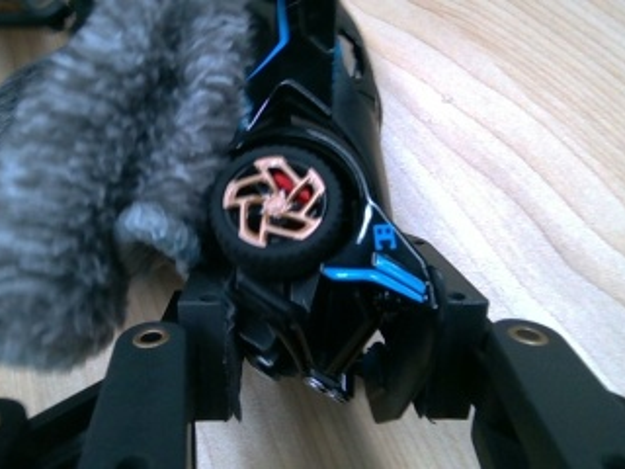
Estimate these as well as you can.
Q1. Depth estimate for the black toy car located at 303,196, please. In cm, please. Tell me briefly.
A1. Roughly 7.9 centimeters.

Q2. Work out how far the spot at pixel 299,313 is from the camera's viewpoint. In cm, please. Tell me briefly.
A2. 7.5 centimeters.

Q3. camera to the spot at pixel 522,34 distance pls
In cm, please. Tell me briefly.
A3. Roughly 17.6 centimeters from the viewpoint.

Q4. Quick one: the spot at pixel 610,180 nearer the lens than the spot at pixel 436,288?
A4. no

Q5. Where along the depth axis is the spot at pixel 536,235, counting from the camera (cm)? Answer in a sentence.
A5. The camera is 13.9 centimeters from the spot at pixel 536,235.

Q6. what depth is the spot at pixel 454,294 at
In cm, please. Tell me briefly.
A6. 7.2 centimeters or so.

